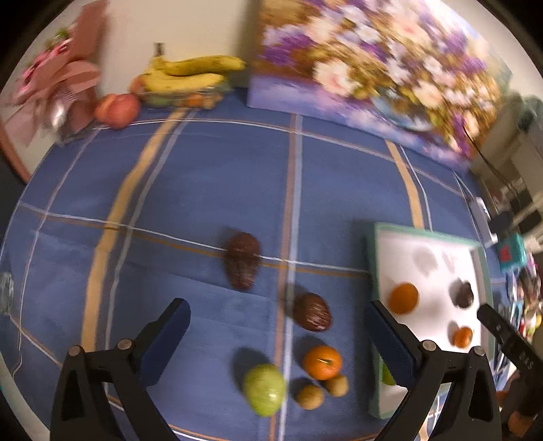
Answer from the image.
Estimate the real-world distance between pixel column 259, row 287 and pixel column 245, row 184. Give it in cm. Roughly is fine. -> 13
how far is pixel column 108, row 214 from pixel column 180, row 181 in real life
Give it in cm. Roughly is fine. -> 11
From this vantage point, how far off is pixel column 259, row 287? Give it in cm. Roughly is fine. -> 21
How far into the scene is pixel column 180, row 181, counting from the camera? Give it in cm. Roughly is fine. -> 25
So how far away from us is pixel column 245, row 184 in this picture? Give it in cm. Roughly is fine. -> 26
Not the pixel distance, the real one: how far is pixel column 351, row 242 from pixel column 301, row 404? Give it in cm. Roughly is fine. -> 19
